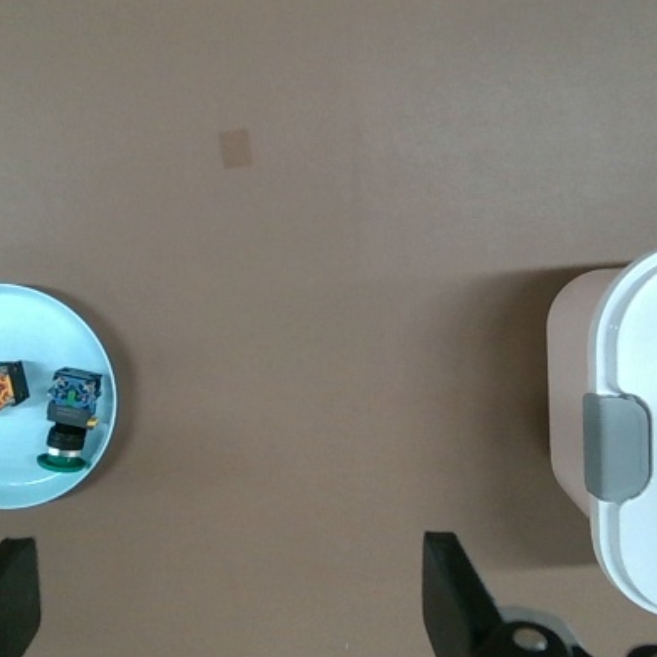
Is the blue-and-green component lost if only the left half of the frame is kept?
no

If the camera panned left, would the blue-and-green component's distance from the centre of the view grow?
no

